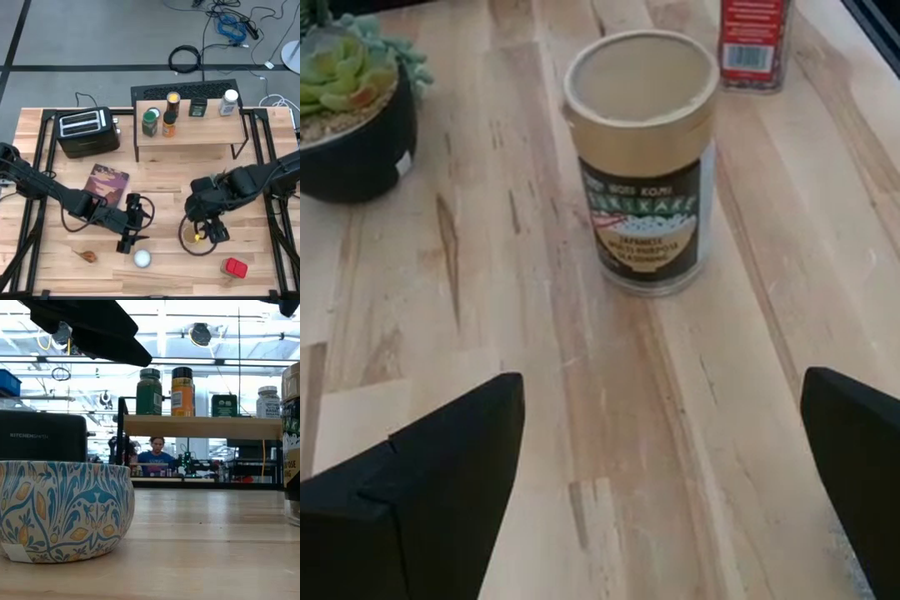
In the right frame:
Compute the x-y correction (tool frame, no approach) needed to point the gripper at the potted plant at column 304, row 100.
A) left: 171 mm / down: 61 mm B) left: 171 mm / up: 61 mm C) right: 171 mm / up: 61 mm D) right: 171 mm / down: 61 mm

B

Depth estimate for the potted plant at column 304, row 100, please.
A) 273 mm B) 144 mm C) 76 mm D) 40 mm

A

